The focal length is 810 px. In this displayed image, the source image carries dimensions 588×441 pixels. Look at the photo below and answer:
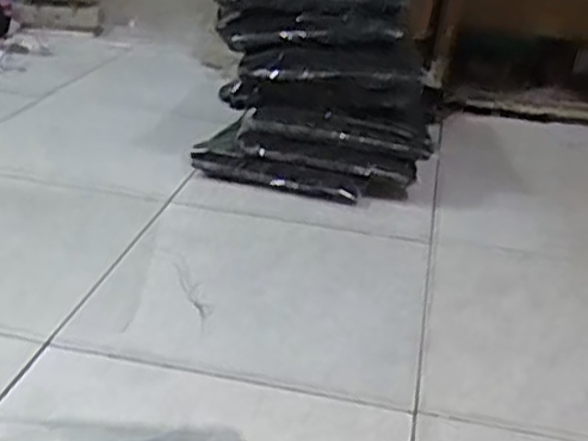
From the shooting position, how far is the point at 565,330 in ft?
3.111

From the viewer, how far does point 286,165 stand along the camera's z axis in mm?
1308

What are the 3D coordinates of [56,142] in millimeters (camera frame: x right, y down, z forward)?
(-432, -142, 1480)

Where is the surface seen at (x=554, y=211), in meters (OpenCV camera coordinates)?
(0.434, -0.015, 1.356)

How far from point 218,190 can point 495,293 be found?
473 millimetres

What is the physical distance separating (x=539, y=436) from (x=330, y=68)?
2.246 feet

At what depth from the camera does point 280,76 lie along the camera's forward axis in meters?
1.297

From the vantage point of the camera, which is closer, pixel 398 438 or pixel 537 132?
pixel 398 438

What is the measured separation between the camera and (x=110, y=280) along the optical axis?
1033 millimetres

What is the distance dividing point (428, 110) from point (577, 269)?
0.684 meters

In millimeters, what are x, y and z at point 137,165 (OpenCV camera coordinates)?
(-274, -97, 1426)

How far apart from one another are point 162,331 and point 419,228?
18.48 inches

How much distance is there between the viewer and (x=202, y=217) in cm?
124.6

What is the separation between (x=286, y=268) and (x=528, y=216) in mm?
449

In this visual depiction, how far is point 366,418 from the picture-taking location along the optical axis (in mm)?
829

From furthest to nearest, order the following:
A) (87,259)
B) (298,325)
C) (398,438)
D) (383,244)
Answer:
1. (383,244)
2. (87,259)
3. (298,325)
4. (398,438)

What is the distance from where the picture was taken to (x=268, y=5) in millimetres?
1319

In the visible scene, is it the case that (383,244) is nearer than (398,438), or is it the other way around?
(398,438)

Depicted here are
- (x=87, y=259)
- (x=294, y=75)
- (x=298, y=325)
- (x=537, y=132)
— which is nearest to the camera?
(x=298, y=325)

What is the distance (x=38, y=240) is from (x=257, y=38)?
1.531ft

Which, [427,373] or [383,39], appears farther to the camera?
[383,39]

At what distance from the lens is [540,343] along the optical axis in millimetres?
936

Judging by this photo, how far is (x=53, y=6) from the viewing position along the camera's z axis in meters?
2.346
